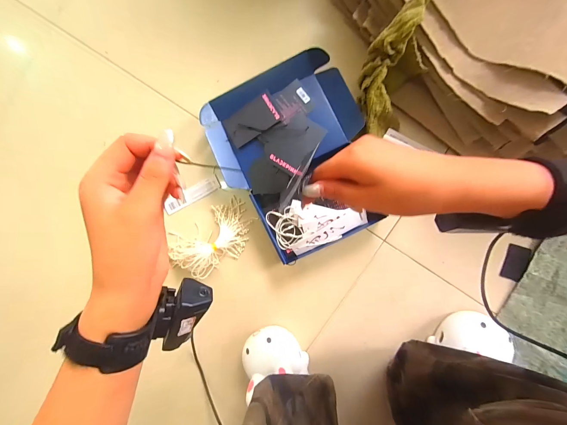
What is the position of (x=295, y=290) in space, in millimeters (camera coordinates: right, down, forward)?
(23, 155, 484)

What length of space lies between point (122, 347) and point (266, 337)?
0.297 metres

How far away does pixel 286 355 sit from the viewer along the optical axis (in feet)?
1.382

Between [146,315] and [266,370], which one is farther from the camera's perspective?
[266,370]

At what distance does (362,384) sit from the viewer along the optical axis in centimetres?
49.5

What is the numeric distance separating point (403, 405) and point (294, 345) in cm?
18.8

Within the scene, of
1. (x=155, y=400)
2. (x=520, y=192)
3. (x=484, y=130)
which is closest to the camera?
(x=520, y=192)

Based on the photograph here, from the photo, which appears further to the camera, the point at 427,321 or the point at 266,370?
the point at 427,321

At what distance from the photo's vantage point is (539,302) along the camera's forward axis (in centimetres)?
42.7

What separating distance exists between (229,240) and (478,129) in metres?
0.452

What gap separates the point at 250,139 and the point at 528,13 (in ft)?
1.407

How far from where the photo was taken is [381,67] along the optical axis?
373mm

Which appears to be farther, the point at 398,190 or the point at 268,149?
the point at 268,149

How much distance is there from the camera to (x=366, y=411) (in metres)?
0.487

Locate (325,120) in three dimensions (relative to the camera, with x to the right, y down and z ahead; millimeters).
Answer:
(73, -159, 419)

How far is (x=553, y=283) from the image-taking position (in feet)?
1.373

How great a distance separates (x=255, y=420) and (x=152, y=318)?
149mm

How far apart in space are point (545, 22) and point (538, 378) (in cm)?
43.0

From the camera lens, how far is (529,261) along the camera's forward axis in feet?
1.393

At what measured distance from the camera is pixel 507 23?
1.103ft

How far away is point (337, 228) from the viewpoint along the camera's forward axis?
1.420ft

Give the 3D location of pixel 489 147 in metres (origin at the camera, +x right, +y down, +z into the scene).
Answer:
(0.327, -0.103, 0.386)

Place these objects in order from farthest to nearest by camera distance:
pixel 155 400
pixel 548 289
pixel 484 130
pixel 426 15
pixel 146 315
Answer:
pixel 155 400 → pixel 548 289 → pixel 484 130 → pixel 426 15 → pixel 146 315
